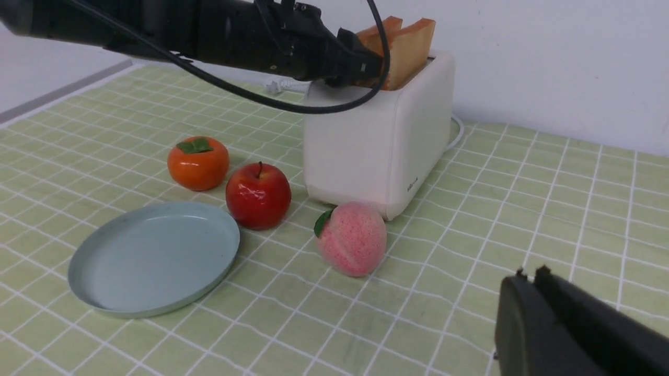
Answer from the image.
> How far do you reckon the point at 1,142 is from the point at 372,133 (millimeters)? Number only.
744
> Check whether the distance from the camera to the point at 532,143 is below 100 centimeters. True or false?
true
